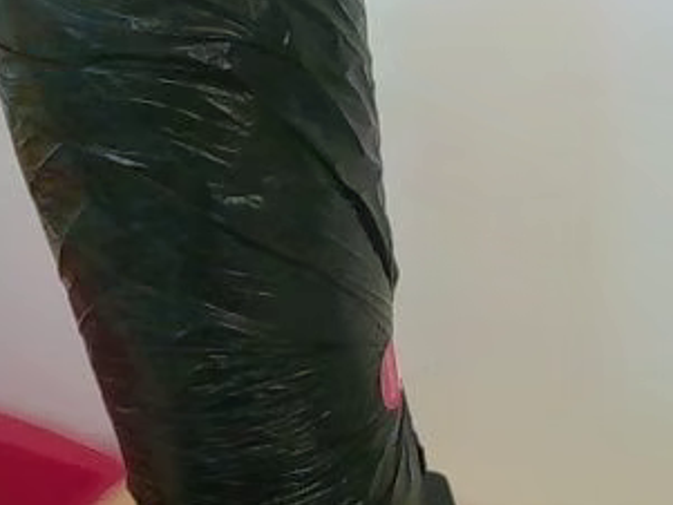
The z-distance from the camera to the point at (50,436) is 13.7 in.
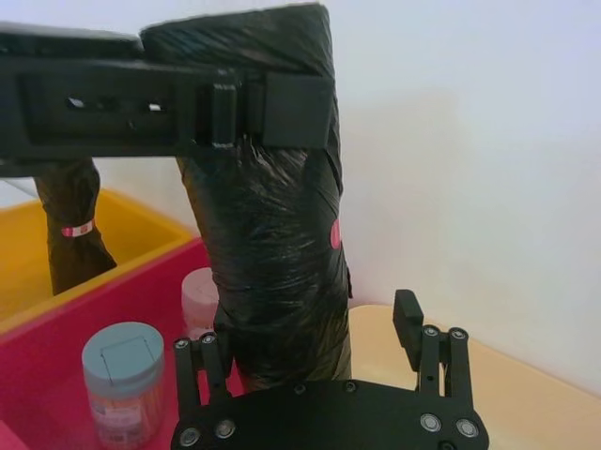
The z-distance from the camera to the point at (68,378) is 11.8 in.
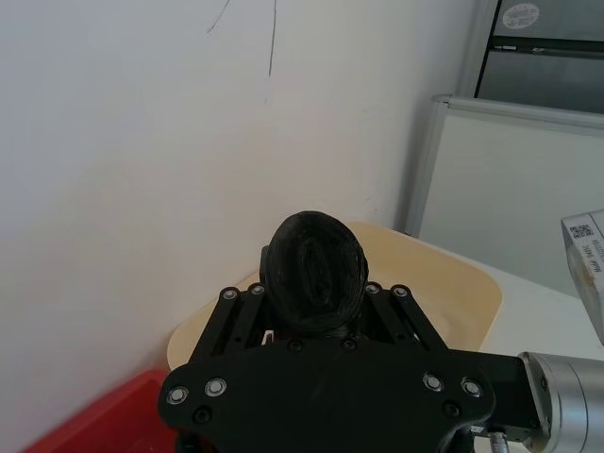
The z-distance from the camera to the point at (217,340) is 5.3 in.
